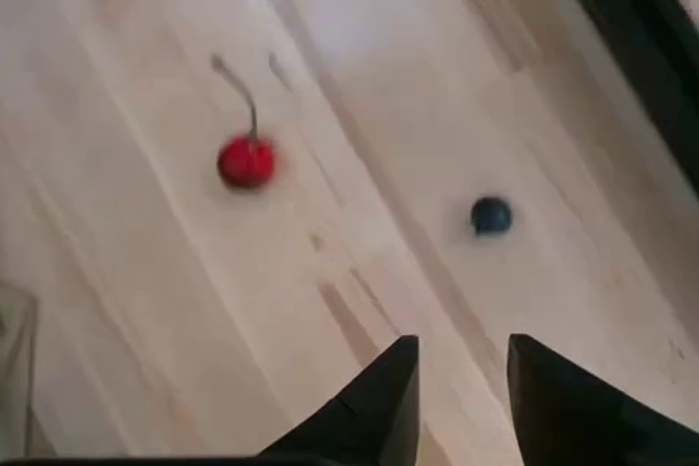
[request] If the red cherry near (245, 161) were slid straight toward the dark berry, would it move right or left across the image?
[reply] right
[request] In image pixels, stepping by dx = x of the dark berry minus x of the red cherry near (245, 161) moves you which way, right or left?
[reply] right
